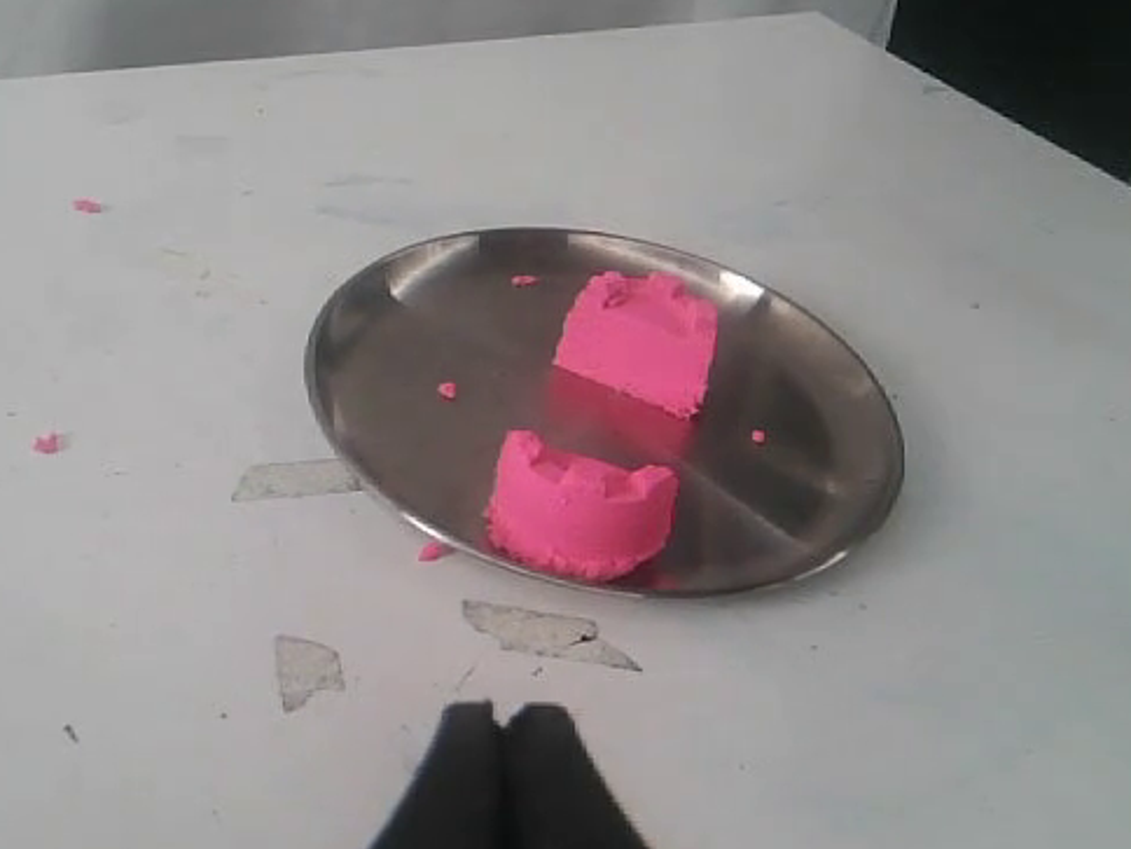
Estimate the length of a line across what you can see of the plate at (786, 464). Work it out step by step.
Actual size ≈ 25.5 cm
Edge pixels: (309, 339), (899, 487)
Apparent size = sqrt((899 - 309)^2 + (487 - 339)^2) = 608 px
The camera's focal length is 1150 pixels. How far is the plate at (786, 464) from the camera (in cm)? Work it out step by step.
Distance from the camera = focal length * actual size / apparent size = 1150 * 25.5 / 608 = 48.2 cm
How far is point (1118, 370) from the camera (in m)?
0.601
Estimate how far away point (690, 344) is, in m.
0.481
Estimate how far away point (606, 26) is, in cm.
94.5
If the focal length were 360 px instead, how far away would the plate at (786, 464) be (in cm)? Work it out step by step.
Distance from the camera = focal length * actual size / apparent size = 360 * 25.5 / 608 = 15.1 cm
